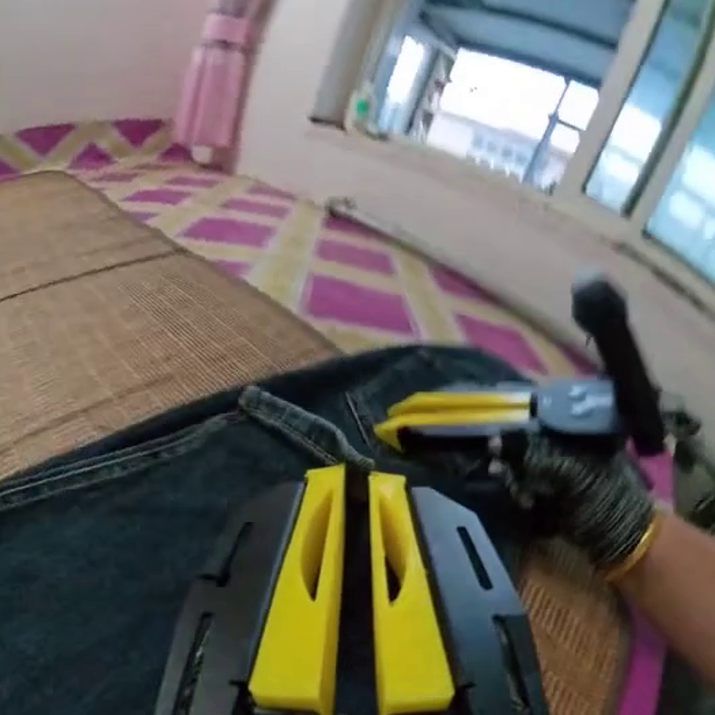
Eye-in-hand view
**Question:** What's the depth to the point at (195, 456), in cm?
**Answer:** ~30.1 cm

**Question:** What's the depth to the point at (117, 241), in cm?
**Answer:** ~70.1 cm

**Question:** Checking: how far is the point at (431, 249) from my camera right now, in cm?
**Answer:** ~116.7 cm

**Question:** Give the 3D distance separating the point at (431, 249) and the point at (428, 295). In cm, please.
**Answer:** ~33.7 cm

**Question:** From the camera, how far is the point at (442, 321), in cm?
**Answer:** ~78.5 cm

